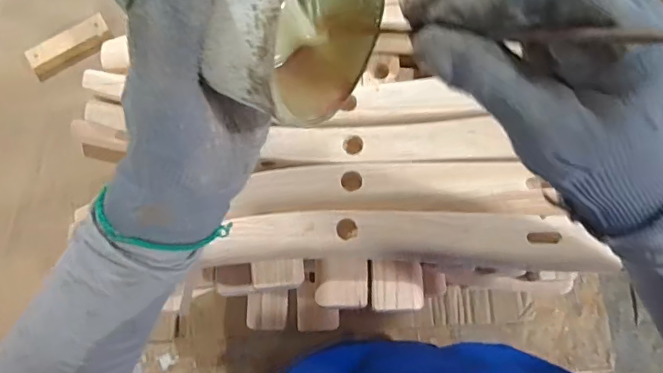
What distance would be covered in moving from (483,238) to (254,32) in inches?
12.07

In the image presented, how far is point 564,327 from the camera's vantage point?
0.624m

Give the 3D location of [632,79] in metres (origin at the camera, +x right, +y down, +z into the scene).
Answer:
(0.101, -0.036, 0.171)

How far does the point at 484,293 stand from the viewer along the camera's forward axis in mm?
624

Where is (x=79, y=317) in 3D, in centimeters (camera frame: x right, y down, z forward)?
(-13.0, 6.8, 26.6)

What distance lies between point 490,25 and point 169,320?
0.544 metres

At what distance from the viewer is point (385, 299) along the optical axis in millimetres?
434

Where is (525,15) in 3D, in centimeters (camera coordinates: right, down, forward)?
(6.5, -5.7, 17.3)

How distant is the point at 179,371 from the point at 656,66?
0.590 metres

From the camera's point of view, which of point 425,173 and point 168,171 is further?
point 425,173

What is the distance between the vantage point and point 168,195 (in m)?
0.224

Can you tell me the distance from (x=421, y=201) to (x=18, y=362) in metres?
0.303

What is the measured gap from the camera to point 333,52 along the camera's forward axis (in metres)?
0.243

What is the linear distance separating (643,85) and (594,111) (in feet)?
0.055

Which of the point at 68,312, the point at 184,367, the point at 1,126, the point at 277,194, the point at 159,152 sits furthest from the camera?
the point at 1,126

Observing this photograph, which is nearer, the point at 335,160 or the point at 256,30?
the point at 256,30

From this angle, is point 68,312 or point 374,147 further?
point 374,147

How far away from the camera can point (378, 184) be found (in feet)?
1.425

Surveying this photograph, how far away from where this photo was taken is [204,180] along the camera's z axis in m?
0.224

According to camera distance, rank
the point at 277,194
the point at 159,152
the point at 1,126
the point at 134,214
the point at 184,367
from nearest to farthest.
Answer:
the point at 159,152, the point at 134,214, the point at 277,194, the point at 184,367, the point at 1,126

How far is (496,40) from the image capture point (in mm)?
188

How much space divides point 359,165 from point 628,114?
0.266m

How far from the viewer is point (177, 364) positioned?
0.613 meters
